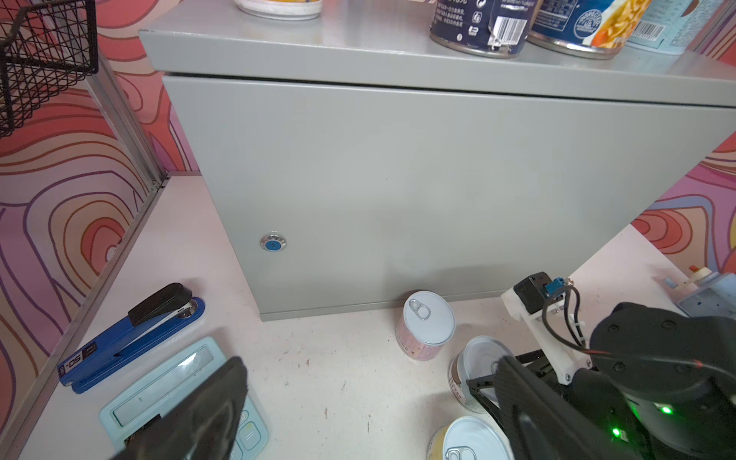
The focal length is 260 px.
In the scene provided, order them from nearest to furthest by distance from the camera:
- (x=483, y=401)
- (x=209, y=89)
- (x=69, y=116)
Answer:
(x=209, y=89) < (x=483, y=401) < (x=69, y=116)

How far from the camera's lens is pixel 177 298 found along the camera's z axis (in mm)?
350

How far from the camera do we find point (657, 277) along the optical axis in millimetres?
544

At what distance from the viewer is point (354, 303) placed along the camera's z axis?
15.87 inches

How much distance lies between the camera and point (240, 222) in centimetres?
25.0

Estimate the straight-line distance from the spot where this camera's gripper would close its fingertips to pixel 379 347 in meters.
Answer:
0.320

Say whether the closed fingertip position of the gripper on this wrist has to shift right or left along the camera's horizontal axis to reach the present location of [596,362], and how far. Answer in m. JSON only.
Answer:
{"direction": "right", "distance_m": 0.153}

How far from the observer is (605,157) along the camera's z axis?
0.877 feet

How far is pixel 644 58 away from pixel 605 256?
46.3 cm

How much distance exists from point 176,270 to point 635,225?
1.084 meters

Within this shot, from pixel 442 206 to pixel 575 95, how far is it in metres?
0.139

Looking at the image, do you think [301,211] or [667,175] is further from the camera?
[667,175]

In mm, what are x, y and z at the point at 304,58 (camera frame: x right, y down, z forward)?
(-42, -99, 162)

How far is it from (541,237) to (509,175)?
145 millimetres

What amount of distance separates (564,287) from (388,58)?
0.845 ft

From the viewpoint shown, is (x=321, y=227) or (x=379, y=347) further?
(x=379, y=347)

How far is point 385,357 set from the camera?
381mm

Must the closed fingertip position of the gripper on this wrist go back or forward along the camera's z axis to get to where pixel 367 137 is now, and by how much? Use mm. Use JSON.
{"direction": "forward", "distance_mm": 115}

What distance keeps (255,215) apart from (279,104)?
0.354 ft

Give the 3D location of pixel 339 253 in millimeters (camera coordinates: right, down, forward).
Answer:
(-37, 31, 310)

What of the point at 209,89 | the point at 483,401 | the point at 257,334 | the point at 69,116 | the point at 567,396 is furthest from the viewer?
the point at 69,116

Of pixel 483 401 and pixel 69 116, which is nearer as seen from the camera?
pixel 483 401

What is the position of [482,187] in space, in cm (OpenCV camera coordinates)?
(11.8, -3.8, 27.0)

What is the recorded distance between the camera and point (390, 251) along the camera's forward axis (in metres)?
0.323

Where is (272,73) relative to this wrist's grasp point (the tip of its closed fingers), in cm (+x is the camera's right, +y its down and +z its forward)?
(-6.3, -14.3, 7.2)

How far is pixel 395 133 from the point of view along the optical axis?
0.210 metres

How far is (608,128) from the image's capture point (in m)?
0.241
